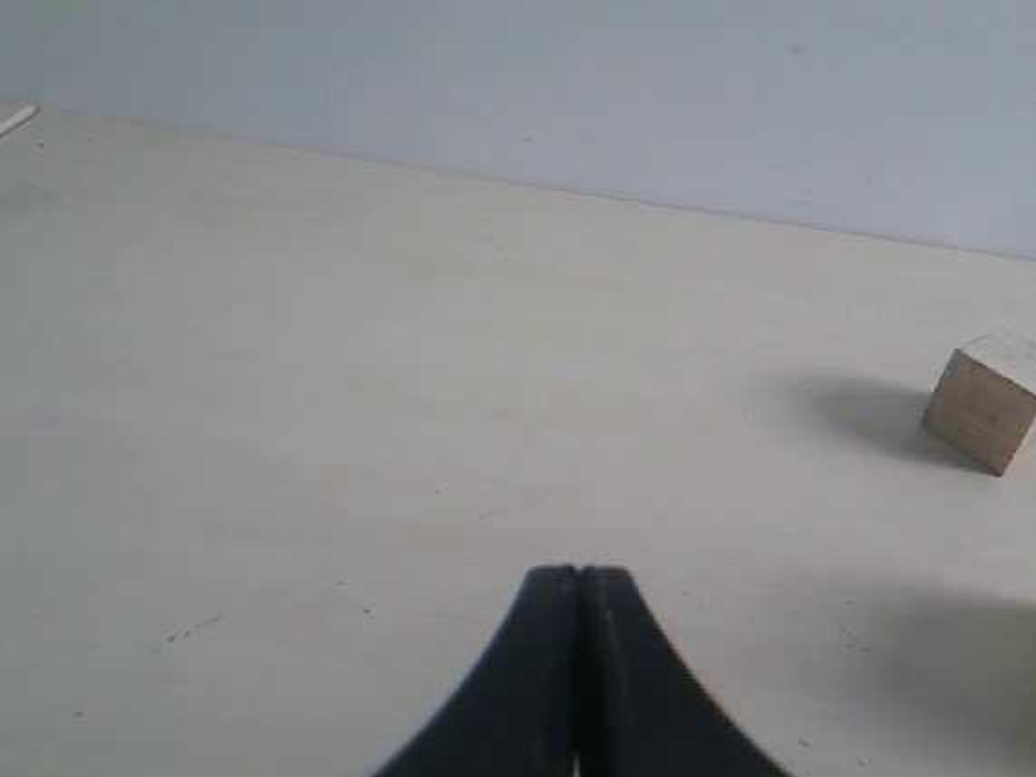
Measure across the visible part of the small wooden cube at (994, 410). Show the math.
Real size ≈ 6.9 cm
Endpoints: (968, 455), (1034, 343)
Size in the image = √((1034 - 968)² + (455 - 343)²) = 130 px
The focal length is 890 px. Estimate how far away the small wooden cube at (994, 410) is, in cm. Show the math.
Distance from the camera = focal length × real size / size in the image = 890 × 6.9 / 130 = 47.2 cm
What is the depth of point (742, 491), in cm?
41.7
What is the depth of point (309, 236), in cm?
55.2
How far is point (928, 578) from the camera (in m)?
0.39
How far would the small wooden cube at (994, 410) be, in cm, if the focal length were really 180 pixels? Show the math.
Distance from the camera = focal length × real size / size in the image = 180 × 6.9 / 130 = 9.6 cm
